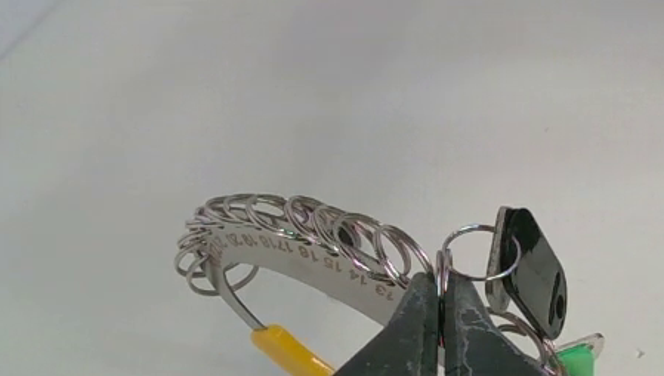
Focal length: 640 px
The surface at [627, 31] sits 400 millimetres from the camera.
The Euclidean distance from the surface at [229, 110] to the surface at [385, 132] measures 135 millimetres.
The photo places the surface at [200, 8] at a depth of 625 millimetres.
Depth comparison of the surface at [19, 48] and the surface at [229, 110]: the farther is the surface at [19, 48].
The estimated depth of the surface at [605, 231] from the camera is 307 millimetres.
From the lens, the surface at [5, 144] is about 574 millimetres away.
Measured from the camera, the surface at [385, 132] is 420 millimetres away.
